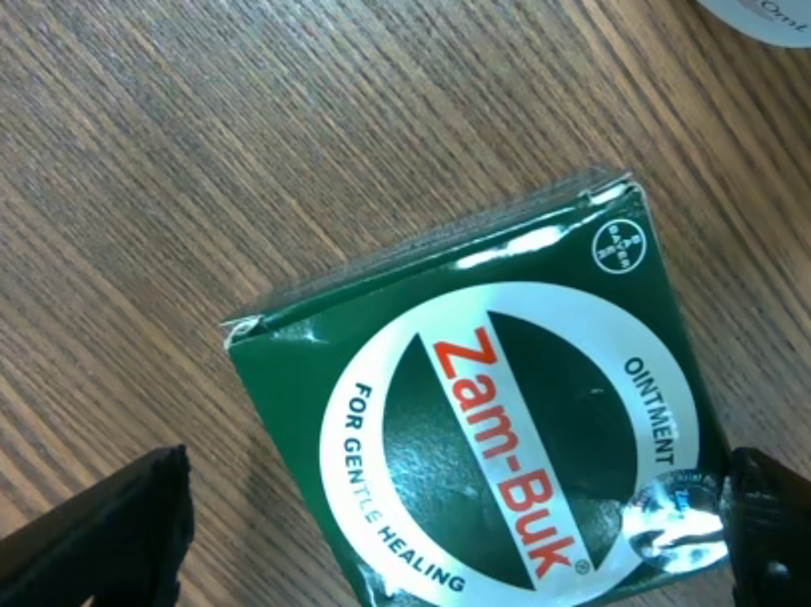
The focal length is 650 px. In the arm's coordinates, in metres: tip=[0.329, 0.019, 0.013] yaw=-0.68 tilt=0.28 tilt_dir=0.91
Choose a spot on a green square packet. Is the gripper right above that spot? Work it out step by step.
Green square packet: pixel (470, 372)
Going straight down, the gripper lands at: (454, 478)
Offset right in the image ≈ 0.003 m
Offset up in the image ≈ 0.018 m
Image right, in the arm's axes = (cos(yaw), sin(yaw)) = (cos(-0.68), sin(-0.68)) = (0.778, -0.629)
Image up, in the arm's axes = (-sin(yaw), cos(yaw)) = (0.629, 0.778)
Move = offset right × image right + offset up × image up = 0.003 × (0.778, -0.629) + 0.018 × (0.629, 0.778) = (0.014, 0.012) m
New position = tip + move = (0.329, 0.019) + (0.014, 0.012) = (0.343, 0.031) m
Length of the move = √(0.014² + 0.012²) = 0.018 m
Lined up (within 0.02 m)? 0.018 < 0.02, so yes
